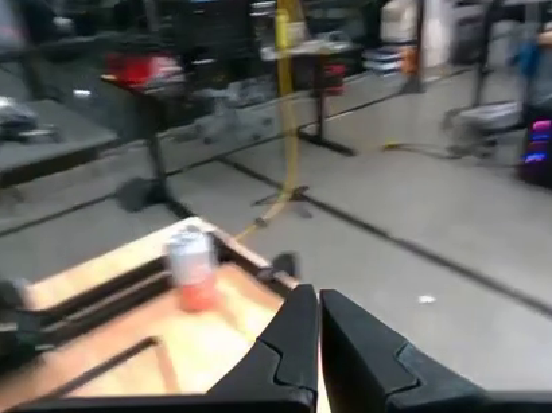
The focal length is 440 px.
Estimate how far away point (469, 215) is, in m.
2.502
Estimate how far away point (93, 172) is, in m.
3.346
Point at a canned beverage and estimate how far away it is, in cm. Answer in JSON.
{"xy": [191, 257], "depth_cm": 61.6}
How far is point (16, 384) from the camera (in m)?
0.570
